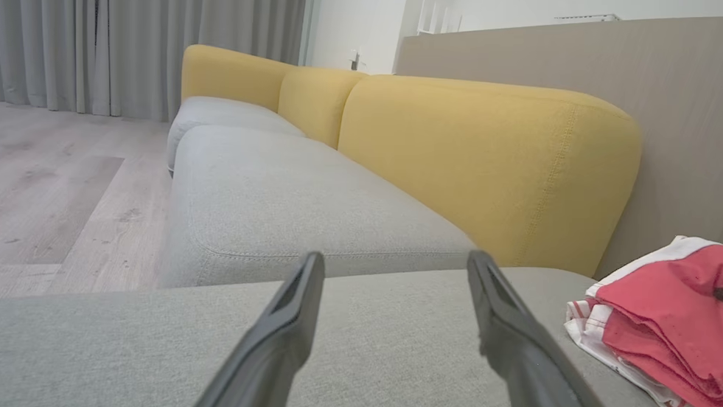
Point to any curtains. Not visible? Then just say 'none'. 68,26
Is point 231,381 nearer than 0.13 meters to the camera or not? Yep.
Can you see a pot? Nope.
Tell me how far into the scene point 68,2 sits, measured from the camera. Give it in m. Around 2.7 meters.
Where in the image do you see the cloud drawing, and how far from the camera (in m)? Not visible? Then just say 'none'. none
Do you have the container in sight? Nope.
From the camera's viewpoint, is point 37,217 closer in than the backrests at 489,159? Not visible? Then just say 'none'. Nope.
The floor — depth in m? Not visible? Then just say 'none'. Around 1.4 meters.
